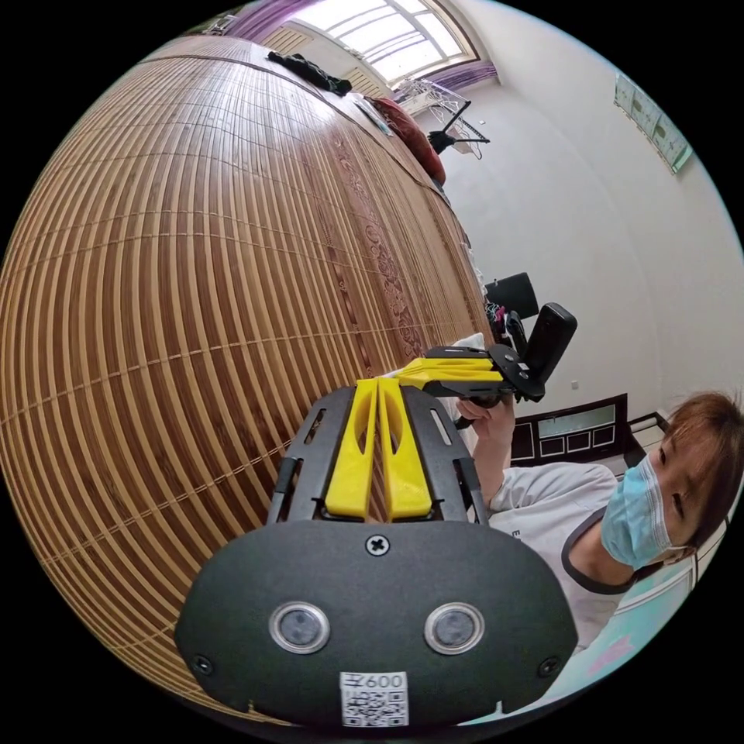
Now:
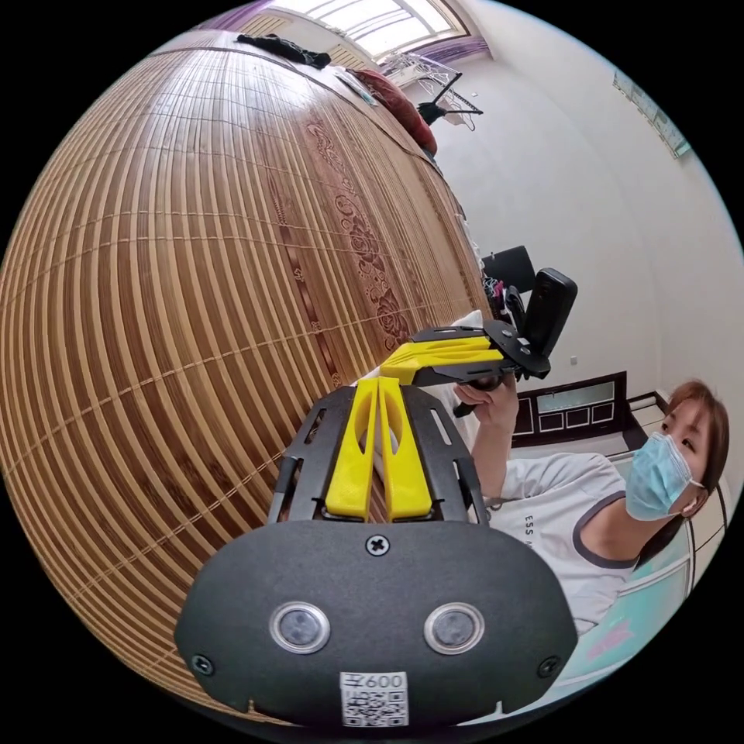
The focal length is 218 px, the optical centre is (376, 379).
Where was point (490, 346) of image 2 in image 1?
moved
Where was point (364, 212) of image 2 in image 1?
[386, 241]
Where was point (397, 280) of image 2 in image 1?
[412, 300]
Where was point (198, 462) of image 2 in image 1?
[266, 414]
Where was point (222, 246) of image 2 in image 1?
[289, 256]
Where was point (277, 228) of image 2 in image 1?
[324, 247]
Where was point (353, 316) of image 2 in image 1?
[380, 325]
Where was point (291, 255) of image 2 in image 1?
[336, 270]
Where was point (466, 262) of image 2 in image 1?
[469, 288]
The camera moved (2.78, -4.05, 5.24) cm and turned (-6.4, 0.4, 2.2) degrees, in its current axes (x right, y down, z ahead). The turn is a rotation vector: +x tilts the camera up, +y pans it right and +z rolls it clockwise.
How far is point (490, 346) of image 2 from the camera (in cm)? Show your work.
Same point in image 1: it moved, so can't triangulate
Depth ≈ 19.4 cm
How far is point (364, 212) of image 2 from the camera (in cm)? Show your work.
Same point in image 1: (386, 241)
Lens distortion: too large to triangulate
Depth ≈ 30.9 cm
